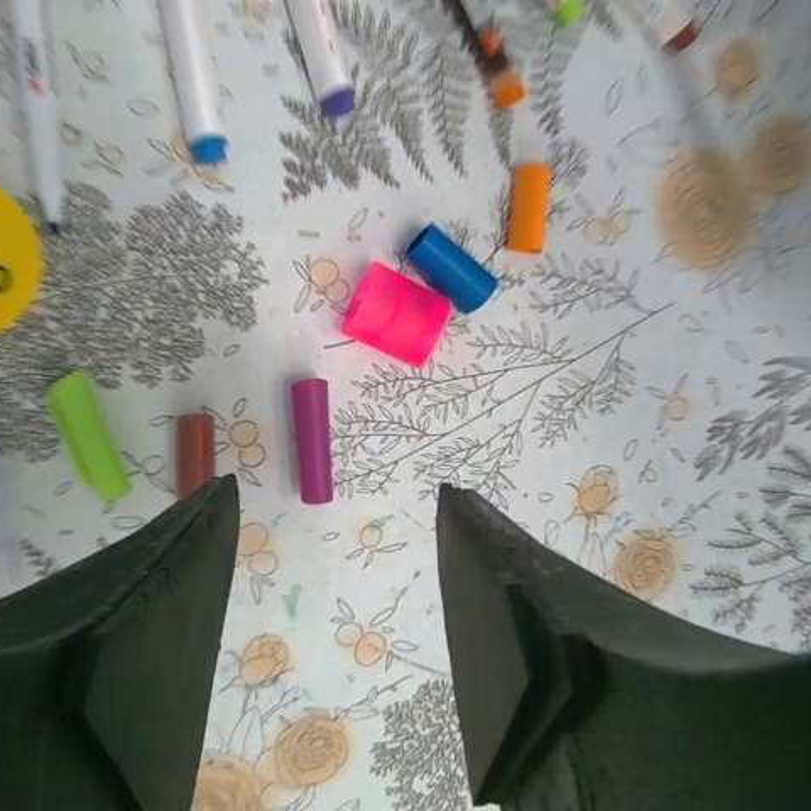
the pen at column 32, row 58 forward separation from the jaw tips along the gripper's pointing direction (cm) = 14
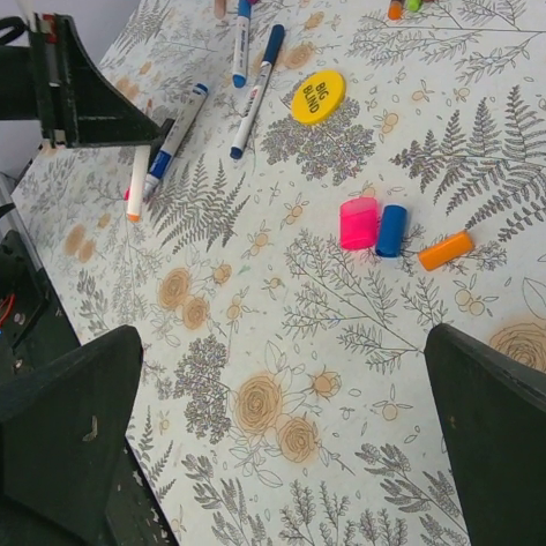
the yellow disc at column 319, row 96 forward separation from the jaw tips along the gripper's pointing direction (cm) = 29
